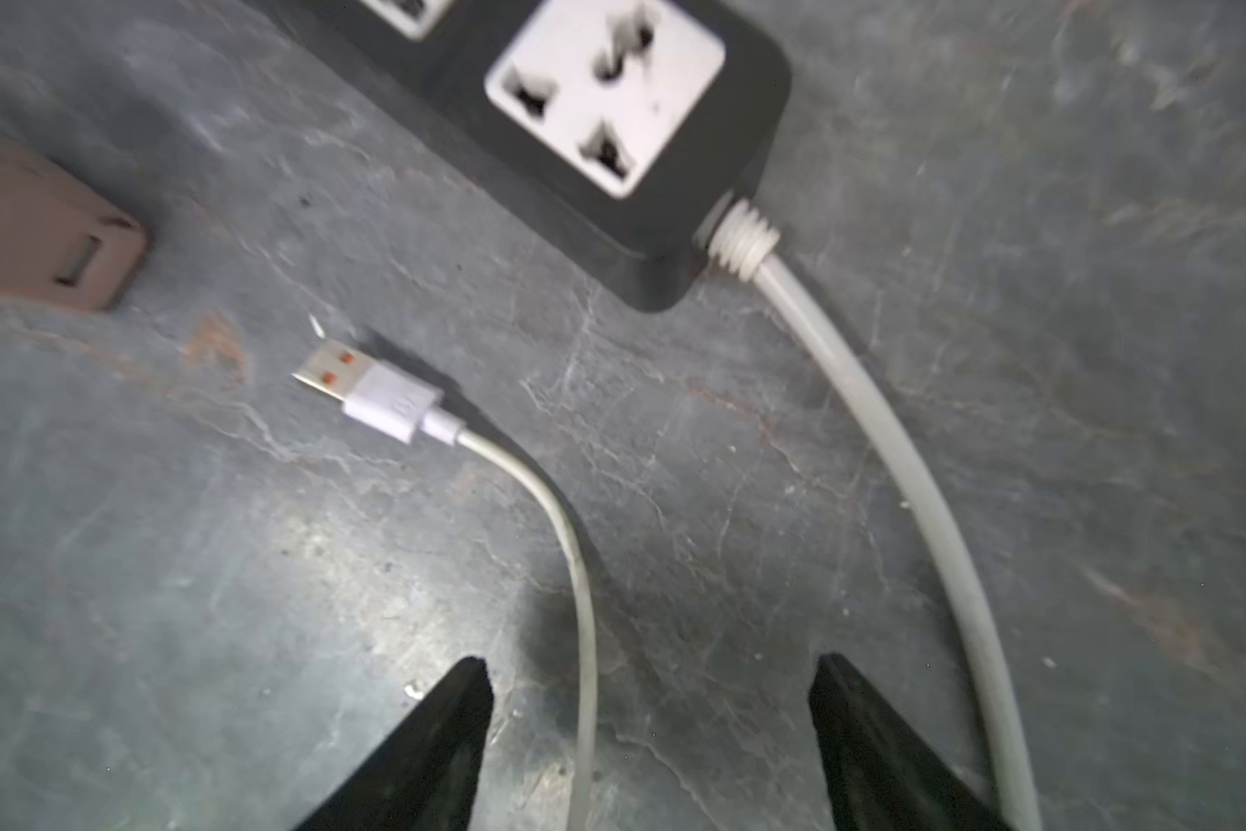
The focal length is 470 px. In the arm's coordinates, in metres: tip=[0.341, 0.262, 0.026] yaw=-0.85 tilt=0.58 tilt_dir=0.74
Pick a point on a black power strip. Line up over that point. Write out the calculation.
Black power strip: at (626, 236)
Spot straight below the gripper: (656, 650)
Gap right in the picture ≈ -0.007 m
Gap up in the picture ≈ 0.079 m
Picture right, in the arm's axes = (cos(yaw), sin(yaw)) = (cos(-0.85), sin(-0.85)) = (0.660, -0.751)
Picture up, in the arm's axes = (-sin(yaw), cos(yaw)) = (0.751, 0.660)
Move = gap right · picture right + gap up · picture up = -0.007 · (0.660, -0.751) + 0.079 · (0.751, 0.660) = (0.055, 0.057) m
Goal = tip + move = (0.341, 0.262) + (0.055, 0.057) = (0.396, 0.319) m
Distance to move = √(0.055² + 0.057²) = 0.079 m
Lined up already (within 0.02 m)? 0.079 ≥ 0.02, so no
